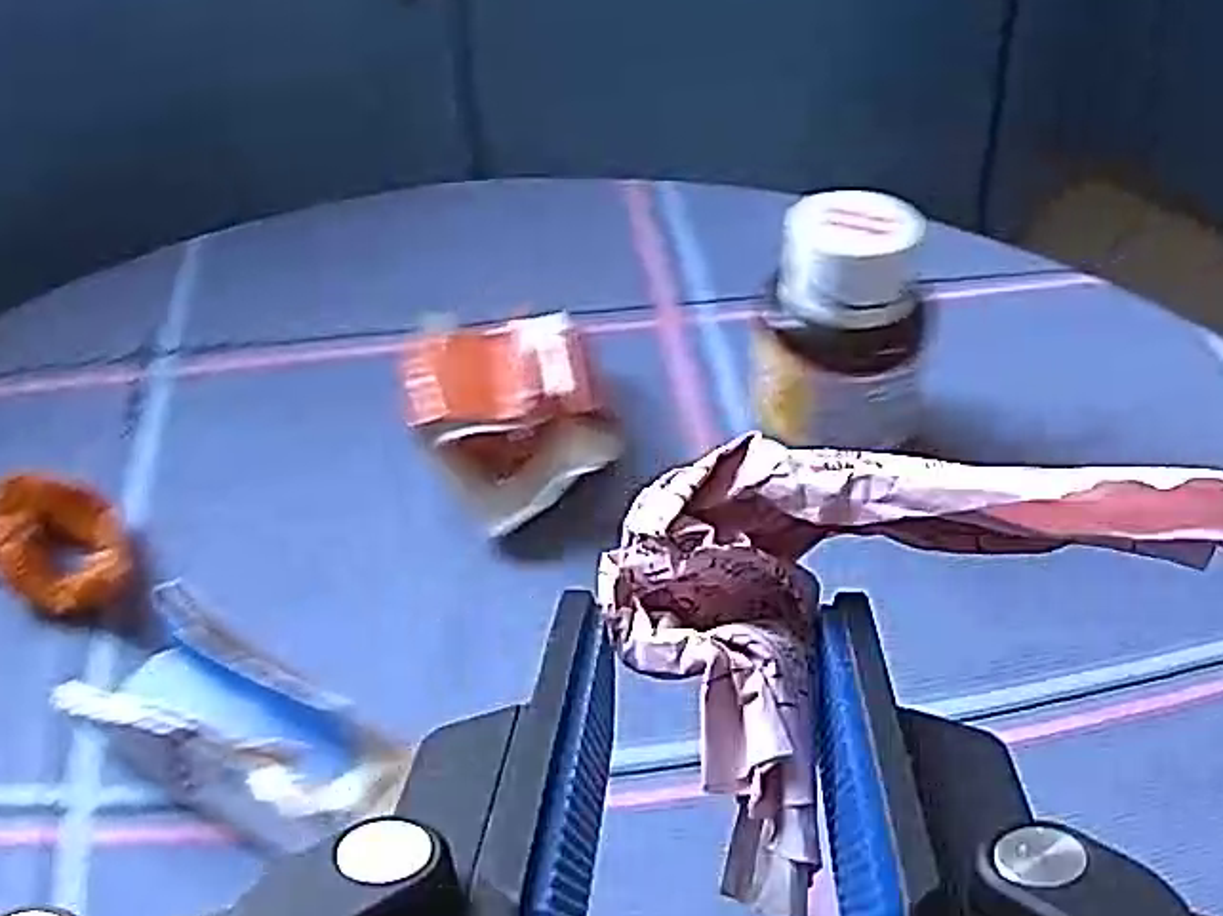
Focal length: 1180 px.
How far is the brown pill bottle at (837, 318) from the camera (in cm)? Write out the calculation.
Actual size ≈ 4.1 cm
Edges: (760, 314), (926, 324)
Size in the image = √((926 - 760)² + (324 - 314)²) = 166 px
Distance = focal length × actual size / size in the image = 1180 × 4.1 / 166 = 29.1 cm
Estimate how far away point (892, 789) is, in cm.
8.1
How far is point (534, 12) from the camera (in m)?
0.656
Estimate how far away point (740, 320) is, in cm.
36.4
